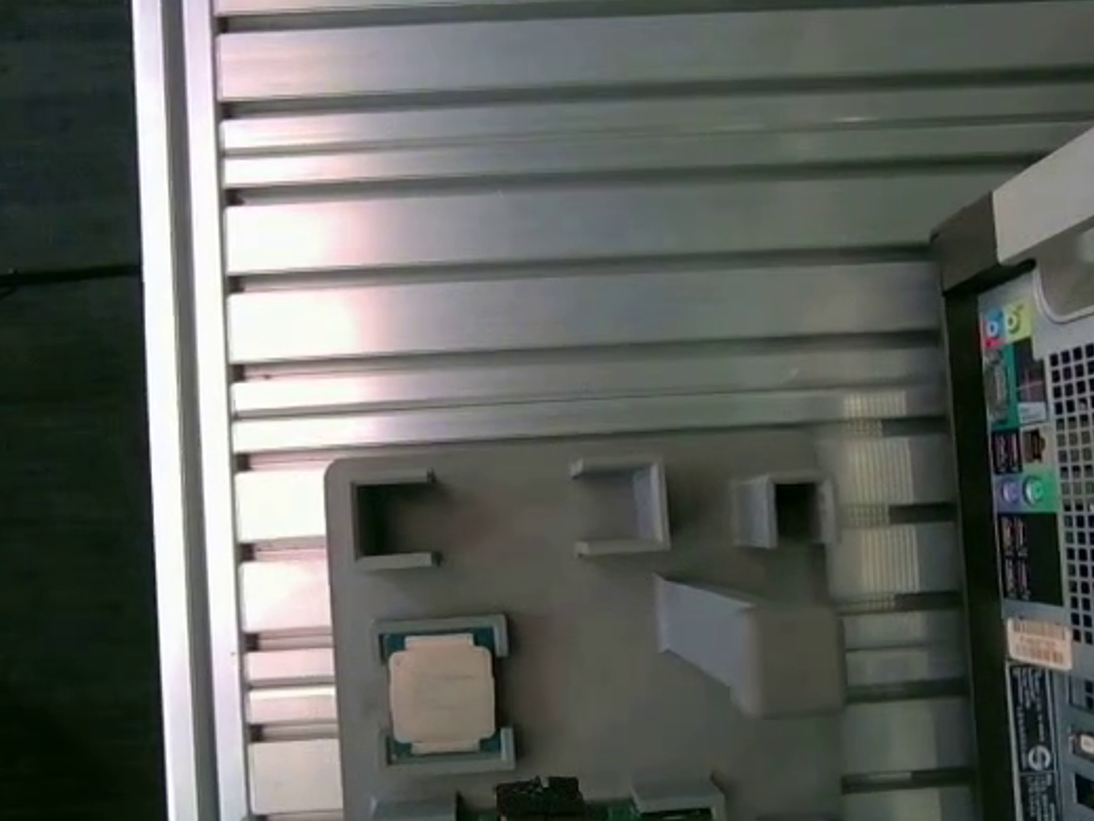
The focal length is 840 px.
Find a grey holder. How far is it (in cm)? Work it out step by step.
Pixel: (773, 651)
Endpoints: (737, 706), (756, 598)
Size in pixels = √((756 − 737)² + (706 − 598)²) = 110 px
Real size ≈ 3.1 cm
Distance from the camera = focal length × real size / size in pixels = 840 × 3.1 / 110 = 23.7 cm
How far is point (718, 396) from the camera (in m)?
0.376
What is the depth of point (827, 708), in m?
0.226
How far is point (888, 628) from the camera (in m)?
0.373
